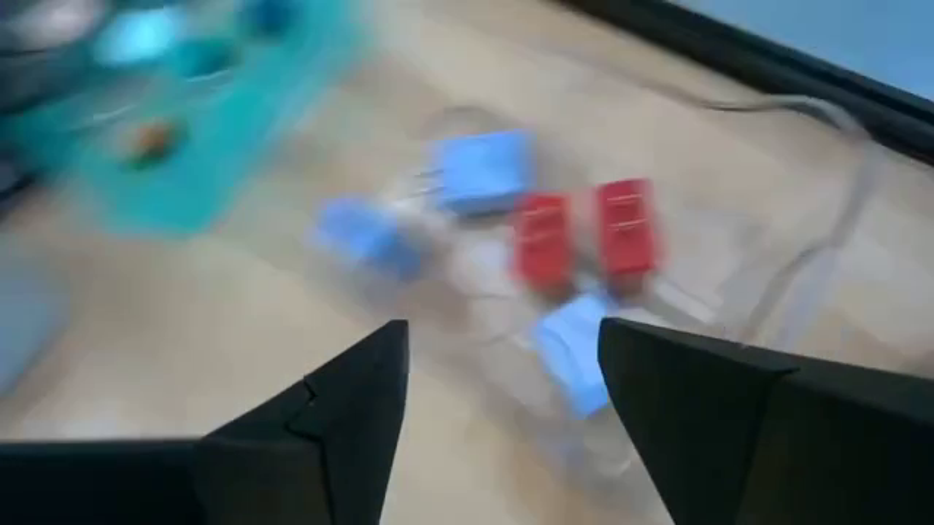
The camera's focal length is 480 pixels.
Which object has less sideways clearance from the picture's right border, the blue block @ (482, 161) or the red plug block @ (623, 196)? Answer: the red plug block
To come at the red plug block @ (623, 196) from its side facing the gripper, should you approach it from its right or left, in the camera's view? Answer: left
